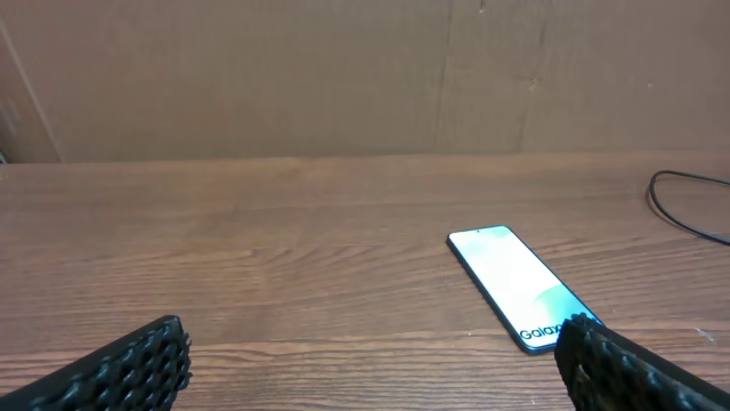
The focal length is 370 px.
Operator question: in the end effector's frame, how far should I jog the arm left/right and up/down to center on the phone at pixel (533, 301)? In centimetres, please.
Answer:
right by 14.6 cm / down by 14.4 cm
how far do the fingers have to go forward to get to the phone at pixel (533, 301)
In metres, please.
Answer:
about 0.181 m
